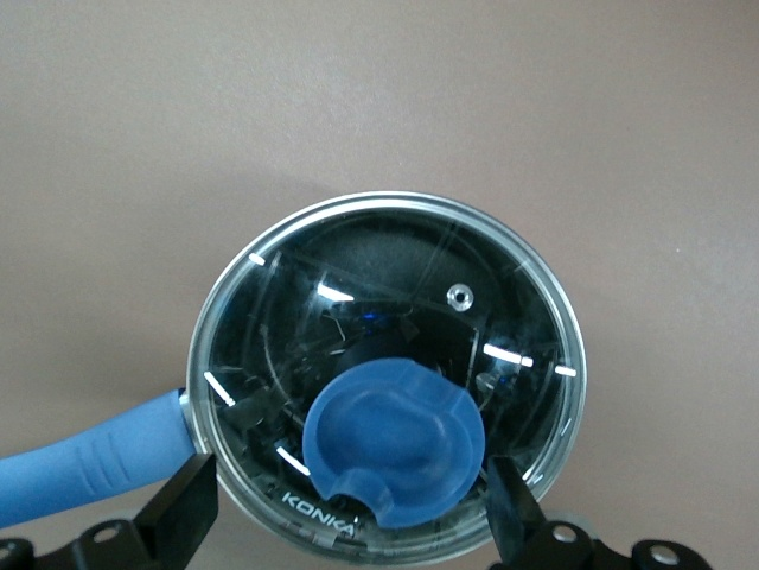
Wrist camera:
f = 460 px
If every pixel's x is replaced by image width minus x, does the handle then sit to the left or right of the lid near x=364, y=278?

right

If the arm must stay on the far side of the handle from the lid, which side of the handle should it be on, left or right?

left

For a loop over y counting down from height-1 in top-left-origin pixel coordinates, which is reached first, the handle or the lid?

the handle

